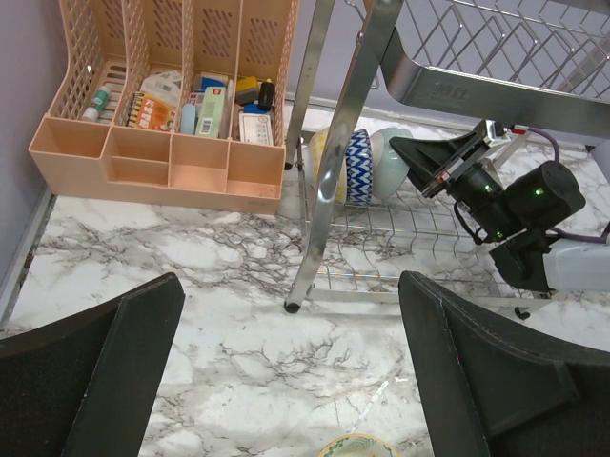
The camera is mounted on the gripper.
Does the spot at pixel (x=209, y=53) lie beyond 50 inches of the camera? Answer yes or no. no
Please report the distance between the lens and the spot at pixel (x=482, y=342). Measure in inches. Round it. about 3 inches
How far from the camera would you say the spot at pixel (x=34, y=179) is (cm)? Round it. about 53 centimeters
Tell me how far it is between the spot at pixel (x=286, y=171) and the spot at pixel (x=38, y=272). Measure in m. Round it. about 0.39 meters
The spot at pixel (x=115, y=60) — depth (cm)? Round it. about 69 centimeters
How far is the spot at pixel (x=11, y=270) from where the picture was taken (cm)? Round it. about 47 centimeters
